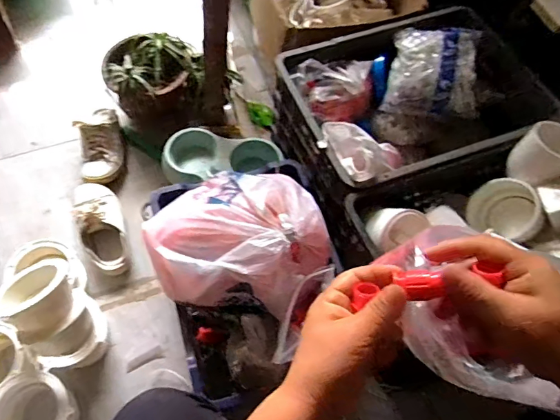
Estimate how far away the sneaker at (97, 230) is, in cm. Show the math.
Edge pixels: (92, 183), (107, 276)
Real size parallel to the image plane ≈ 21.9 cm
Size in pixels = √((107 − 92)² + (276 − 183)²) = 94 px
Focal length ≈ 420 px
Distance = focal length × real size ÷ size in pixels = 420 × 21.9 ÷ 94 = 97.9 cm
